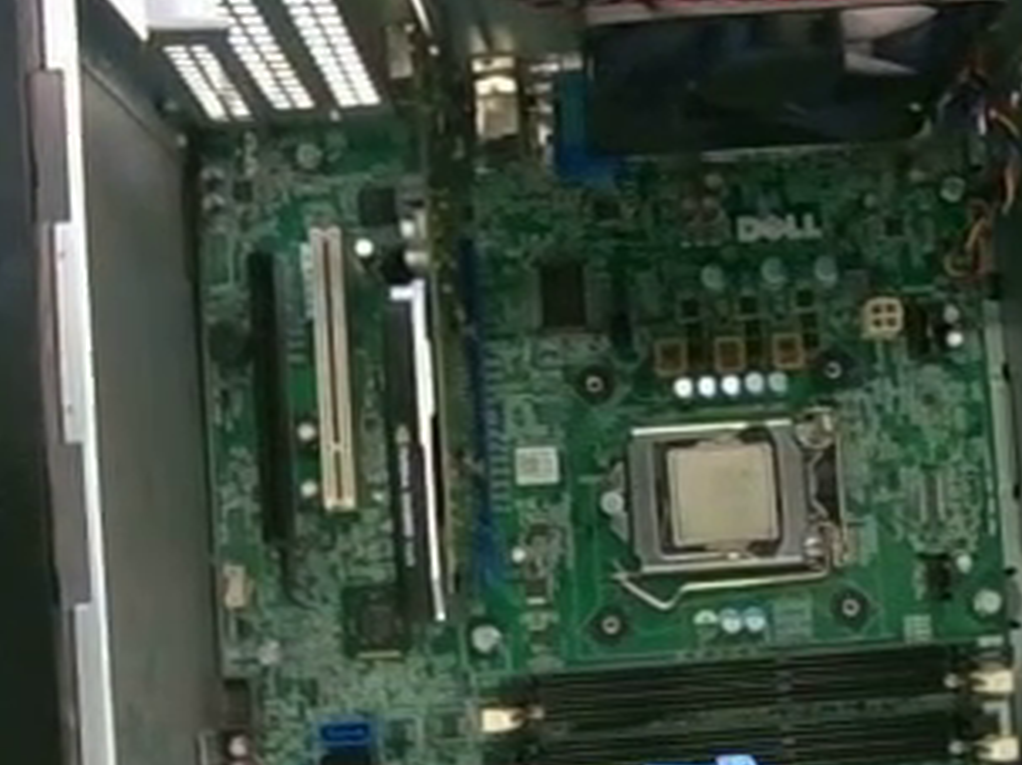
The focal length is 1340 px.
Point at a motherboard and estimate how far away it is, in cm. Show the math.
Location: (605, 470)
Edges: (216, 515), (1000, 472)
Span in pixels = √((1000 - 216)² + (515 - 472)²) = 785 px
Actual span ≈ 24.5 cm
Depth = focal length · actual span / span in pixels = 1340 · 24.5 / 785 = 41.8 cm
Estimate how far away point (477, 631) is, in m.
0.41
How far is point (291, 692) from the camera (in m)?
0.41
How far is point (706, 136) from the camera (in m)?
0.36
